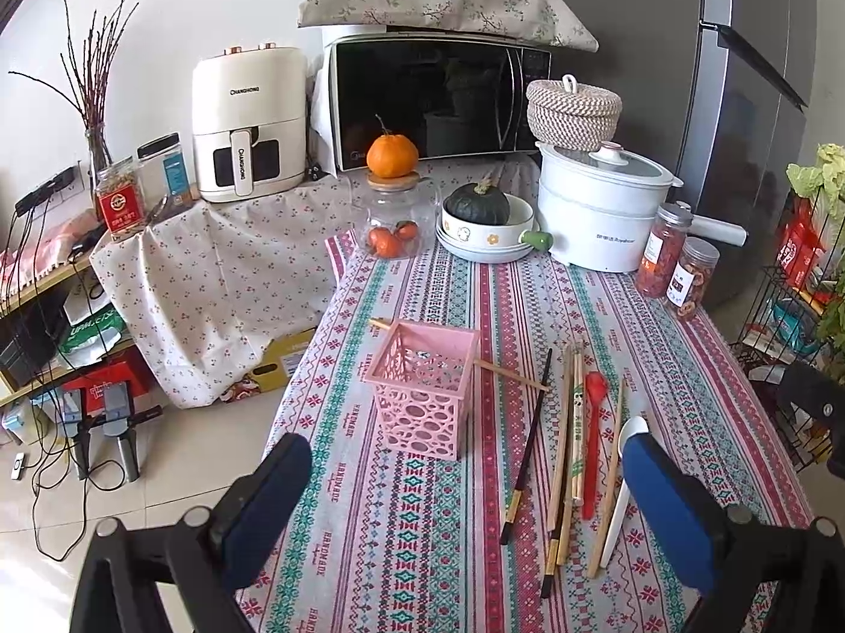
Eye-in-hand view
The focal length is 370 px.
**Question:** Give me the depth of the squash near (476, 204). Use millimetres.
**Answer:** 546 mm

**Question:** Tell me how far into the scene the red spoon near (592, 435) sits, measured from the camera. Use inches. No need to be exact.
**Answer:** 14 in

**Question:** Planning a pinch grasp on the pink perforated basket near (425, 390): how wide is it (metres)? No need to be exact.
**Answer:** 0.08 m

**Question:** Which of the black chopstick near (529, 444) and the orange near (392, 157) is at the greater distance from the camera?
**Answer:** The orange

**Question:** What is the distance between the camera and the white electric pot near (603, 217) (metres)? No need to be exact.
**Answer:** 0.51 m

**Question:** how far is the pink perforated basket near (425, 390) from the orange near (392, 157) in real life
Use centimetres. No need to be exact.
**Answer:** 40 cm

